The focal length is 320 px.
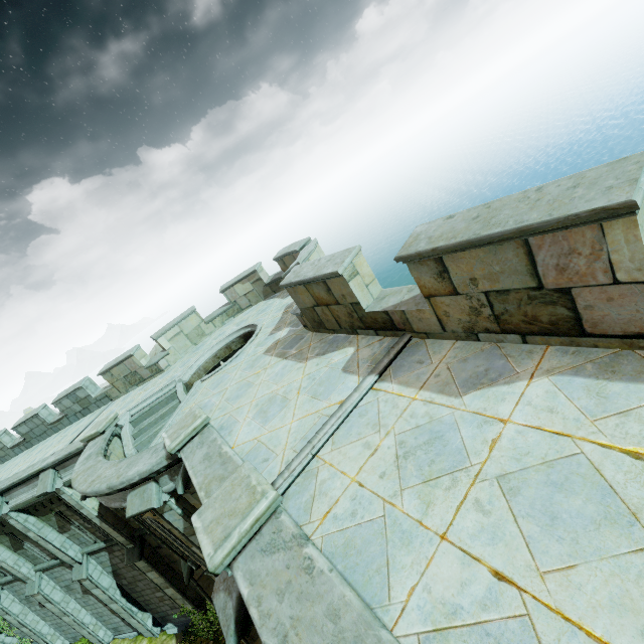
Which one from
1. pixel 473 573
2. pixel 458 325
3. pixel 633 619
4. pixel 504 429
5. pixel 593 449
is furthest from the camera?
pixel 458 325

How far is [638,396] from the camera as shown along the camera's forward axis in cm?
260

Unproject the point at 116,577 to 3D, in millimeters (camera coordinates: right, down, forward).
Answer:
(-9496, 11771, 14859)

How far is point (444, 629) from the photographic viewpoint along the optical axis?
6.89 ft

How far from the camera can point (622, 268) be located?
2602mm

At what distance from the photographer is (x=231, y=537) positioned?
3.27 m

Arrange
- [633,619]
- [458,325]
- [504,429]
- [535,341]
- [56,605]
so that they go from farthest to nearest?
[56,605], [458,325], [535,341], [504,429], [633,619]

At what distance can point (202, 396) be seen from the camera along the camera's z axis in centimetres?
858

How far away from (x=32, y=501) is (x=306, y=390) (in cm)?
1435

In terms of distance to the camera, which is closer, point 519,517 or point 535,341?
point 519,517

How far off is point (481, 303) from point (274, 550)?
136 inches

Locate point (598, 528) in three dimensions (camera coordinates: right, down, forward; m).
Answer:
(1.79, 1.34, 2.09)

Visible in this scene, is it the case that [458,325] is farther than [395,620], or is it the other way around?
[458,325]

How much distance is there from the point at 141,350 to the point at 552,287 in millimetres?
15297

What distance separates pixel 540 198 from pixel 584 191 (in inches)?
14.1

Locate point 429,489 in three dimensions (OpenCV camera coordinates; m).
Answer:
(0.98, 1.53, 2.95)

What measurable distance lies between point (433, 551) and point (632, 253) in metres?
2.79

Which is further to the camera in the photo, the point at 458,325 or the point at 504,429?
the point at 458,325

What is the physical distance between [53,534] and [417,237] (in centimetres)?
1908

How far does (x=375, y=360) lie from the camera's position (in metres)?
5.26

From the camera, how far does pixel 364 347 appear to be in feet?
19.1

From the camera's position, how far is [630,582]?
183 centimetres

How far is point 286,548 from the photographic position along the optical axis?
3.08 meters
